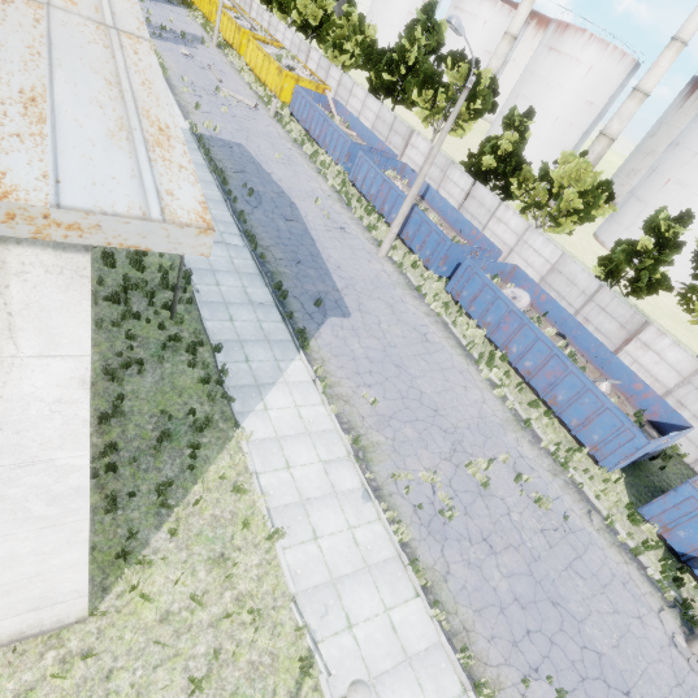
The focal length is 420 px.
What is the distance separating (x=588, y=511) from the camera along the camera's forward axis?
581 inches

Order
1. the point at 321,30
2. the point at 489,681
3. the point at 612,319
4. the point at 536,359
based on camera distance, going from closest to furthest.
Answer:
1. the point at 489,681
2. the point at 536,359
3. the point at 612,319
4. the point at 321,30

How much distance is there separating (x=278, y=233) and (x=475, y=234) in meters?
13.1

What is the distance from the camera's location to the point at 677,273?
1883 inches

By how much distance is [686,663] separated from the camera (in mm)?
11653

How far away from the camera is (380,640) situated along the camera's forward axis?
28.8 ft

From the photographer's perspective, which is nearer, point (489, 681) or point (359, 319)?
point (489, 681)

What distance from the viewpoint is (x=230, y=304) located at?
1515 cm

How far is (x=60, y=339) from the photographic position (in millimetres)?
2956

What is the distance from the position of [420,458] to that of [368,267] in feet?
38.5

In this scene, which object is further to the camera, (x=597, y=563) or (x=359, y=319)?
(x=359, y=319)

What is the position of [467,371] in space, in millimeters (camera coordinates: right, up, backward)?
(5164, -1019, -18409)

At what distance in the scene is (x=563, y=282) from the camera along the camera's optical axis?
25.1 m

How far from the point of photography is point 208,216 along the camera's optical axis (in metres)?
2.51

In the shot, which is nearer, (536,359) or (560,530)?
(560,530)

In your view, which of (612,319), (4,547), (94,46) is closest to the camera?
(94,46)

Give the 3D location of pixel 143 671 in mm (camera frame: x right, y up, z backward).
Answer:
(-3565, -5601, -6838)

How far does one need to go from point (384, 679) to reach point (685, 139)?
2303 inches

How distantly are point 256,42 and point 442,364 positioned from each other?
140ft

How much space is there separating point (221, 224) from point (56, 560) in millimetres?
16484

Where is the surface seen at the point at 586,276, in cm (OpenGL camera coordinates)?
(1328, 400, -2398)

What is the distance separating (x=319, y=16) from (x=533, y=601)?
62.0 meters

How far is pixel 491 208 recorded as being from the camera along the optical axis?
95.9ft
